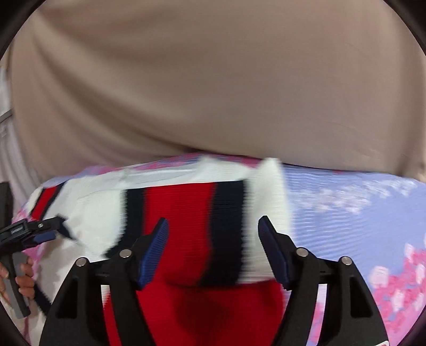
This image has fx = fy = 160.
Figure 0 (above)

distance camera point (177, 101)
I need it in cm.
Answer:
23.0
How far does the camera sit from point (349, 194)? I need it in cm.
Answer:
18.6
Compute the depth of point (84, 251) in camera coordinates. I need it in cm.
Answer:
18.9
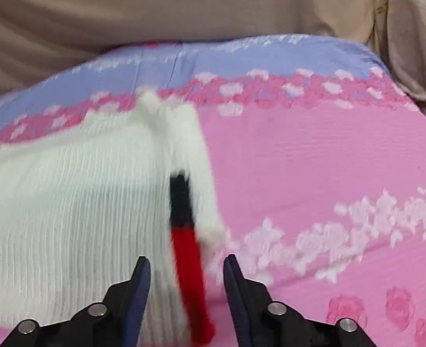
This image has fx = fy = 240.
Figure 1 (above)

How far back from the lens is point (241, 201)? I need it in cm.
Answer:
22.2
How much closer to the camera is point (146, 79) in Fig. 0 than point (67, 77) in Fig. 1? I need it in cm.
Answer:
25.1
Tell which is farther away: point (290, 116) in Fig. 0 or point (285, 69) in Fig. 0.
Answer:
point (290, 116) in Fig. 0
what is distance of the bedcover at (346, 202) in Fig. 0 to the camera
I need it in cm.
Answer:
18.0
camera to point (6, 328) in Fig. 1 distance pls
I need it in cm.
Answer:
12.1
